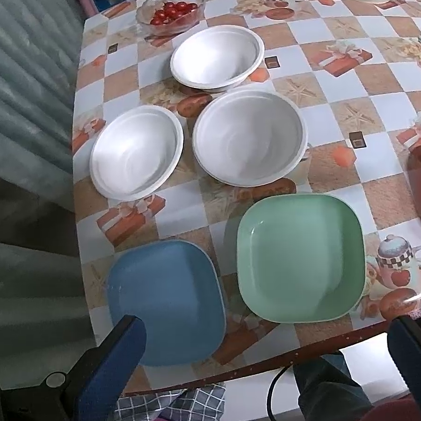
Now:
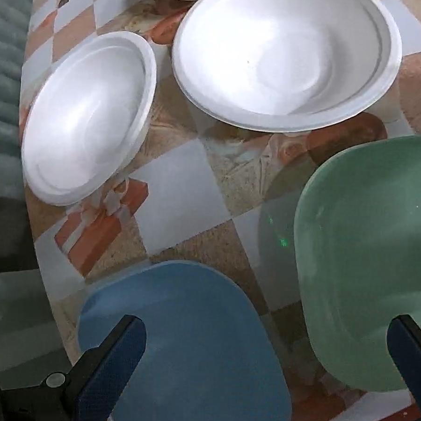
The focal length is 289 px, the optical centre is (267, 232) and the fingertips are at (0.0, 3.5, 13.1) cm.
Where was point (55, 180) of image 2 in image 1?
[108, 185]
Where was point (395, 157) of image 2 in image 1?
[296, 204]
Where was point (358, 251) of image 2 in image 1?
[270, 250]
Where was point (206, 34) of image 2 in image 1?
[210, 125]
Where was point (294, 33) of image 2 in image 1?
[255, 130]
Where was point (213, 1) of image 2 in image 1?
[216, 105]
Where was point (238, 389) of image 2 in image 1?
[198, 318]
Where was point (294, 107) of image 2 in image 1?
[247, 173]
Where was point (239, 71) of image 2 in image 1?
[223, 149]
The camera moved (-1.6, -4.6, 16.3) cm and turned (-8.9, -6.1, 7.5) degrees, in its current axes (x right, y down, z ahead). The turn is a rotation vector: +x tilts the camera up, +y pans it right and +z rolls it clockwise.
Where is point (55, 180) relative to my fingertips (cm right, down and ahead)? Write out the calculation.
Same point in image 1: (108, 185)
Lens distortion: too large to triangulate
Depth ≈ 17.9 cm
Right of the camera ≈ -16.5 cm
Down from the camera ≈ -4.1 cm
Offset = (right, down, depth) - fingertips = (-16.5, -4.1, 17.9) - (0.0, 3.5, 13.1) = (-16.5, -7.6, 4.8) cm
Would the fingertips close on that exact spot? no
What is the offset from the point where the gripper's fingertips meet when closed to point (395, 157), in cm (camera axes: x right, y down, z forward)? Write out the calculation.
Same point in image 1: (296, 204)
Lens distortion: too large to triangulate
Depth ≈ 15.1 cm
Right of the camera ≈ 7.4 cm
Down from the camera ≈ -4.3 cm
Offset = (right, down, depth) - fingertips = (7.4, -4.3, 15.1) - (0.0, 3.5, 13.1) = (7.4, -7.8, 2.0) cm
Would the fingertips close on that exact spot? no
